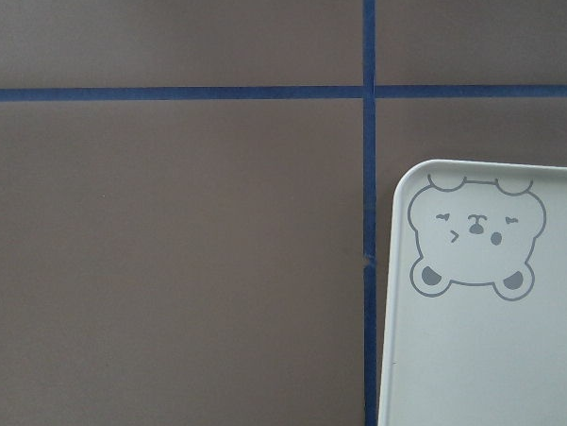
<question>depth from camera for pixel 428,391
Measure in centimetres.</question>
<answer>About 36.0 cm</answer>
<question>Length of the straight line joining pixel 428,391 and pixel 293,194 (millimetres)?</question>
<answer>About 195 mm</answer>
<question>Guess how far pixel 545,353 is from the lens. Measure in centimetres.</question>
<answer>About 36.3 cm</answer>
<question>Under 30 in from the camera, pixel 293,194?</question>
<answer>Yes</answer>
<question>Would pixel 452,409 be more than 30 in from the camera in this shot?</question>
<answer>No</answer>
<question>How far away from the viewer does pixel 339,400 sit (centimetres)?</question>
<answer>About 36.3 cm</answer>
